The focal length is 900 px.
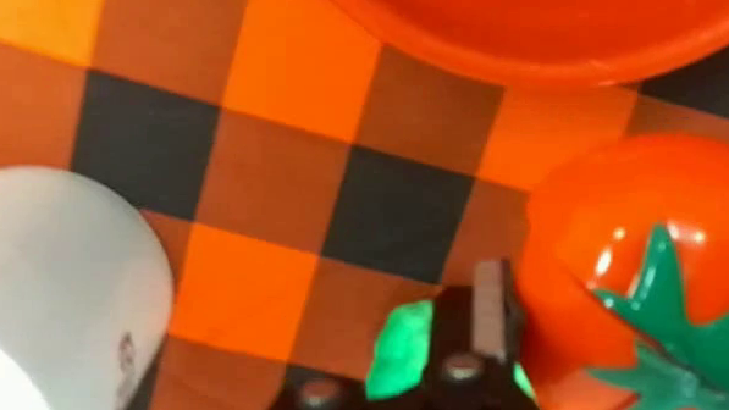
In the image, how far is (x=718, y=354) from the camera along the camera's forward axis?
0.137 m

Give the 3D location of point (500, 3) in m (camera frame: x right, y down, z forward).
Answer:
(0.037, -0.056, 0.244)

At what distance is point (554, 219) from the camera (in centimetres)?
15.0

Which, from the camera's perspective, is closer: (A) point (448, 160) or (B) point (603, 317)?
(B) point (603, 317)

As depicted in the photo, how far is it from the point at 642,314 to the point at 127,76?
200 mm

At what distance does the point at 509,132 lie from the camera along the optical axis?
0.938ft

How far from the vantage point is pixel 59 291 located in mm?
242

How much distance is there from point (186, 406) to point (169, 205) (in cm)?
7.4

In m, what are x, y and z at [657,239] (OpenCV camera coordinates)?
(0.047, 0.006, 0.138)

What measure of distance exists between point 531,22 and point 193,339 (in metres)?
0.160

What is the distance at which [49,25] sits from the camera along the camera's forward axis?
0.288 m

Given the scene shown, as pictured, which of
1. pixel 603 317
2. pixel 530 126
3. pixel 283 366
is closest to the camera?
pixel 603 317

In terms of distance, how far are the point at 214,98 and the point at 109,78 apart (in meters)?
0.032

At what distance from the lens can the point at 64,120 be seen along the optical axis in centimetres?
29.7

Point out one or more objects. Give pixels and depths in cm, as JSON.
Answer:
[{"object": "red bowl", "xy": [561, 11], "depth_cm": 24.2}, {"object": "tomato", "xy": [689, 261], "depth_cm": 13.7}]

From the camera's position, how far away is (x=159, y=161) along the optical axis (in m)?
0.298

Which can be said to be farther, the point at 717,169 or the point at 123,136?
the point at 123,136

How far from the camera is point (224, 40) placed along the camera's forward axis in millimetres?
285
